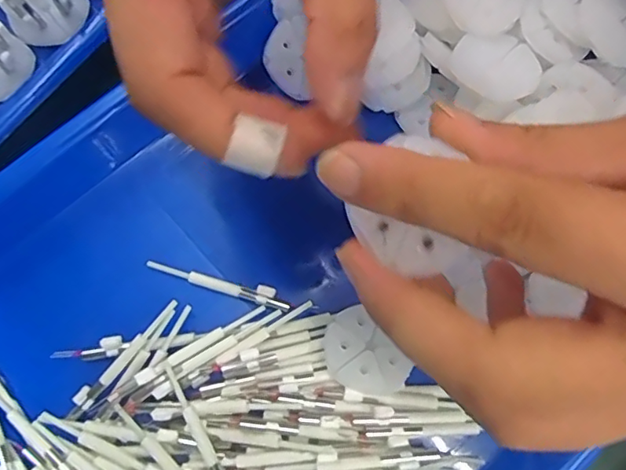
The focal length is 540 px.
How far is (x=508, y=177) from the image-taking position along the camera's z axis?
4.62 inches

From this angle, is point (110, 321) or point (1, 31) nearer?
point (110, 321)

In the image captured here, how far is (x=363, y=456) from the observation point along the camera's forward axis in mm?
208

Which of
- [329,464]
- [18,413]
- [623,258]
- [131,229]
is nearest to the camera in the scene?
[623,258]

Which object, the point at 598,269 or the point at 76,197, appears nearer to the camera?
the point at 598,269

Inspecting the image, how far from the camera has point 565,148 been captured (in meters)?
0.141

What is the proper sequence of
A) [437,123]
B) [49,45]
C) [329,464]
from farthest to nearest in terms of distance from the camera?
[49,45]
[329,464]
[437,123]

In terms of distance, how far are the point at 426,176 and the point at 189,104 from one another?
0.070m

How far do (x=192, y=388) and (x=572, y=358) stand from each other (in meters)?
0.157

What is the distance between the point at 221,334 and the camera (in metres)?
0.234

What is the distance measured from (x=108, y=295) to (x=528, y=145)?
0.189m

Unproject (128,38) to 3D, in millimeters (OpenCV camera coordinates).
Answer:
(-49, -53, 149)

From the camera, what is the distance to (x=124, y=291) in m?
0.247

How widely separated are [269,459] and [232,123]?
12.9cm

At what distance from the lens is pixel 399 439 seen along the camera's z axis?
21.3 cm

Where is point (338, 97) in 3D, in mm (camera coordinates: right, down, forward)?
(8, -41, 162)

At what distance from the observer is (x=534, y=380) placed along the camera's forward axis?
12.5 cm

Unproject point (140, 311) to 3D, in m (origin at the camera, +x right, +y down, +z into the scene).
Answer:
(-0.075, 0.033, 0.242)

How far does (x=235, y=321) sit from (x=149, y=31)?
129 millimetres

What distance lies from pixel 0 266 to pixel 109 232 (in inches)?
1.95

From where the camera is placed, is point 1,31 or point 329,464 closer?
point 329,464

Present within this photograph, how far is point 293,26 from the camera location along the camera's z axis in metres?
0.260

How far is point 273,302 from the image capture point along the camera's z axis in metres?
0.240
